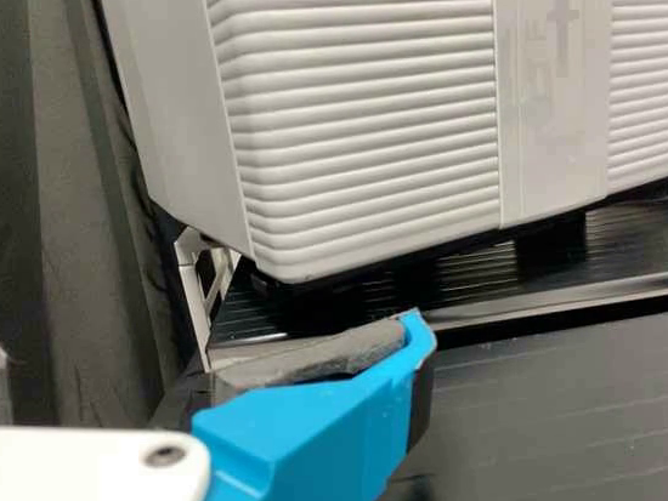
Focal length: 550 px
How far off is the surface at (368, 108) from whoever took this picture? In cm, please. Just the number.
30.2
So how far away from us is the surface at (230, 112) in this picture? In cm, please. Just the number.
29.9
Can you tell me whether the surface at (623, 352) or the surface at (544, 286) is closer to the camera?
surface at (623, 352)
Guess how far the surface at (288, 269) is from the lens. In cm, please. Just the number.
31.1
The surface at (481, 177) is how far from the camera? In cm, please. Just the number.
34.6
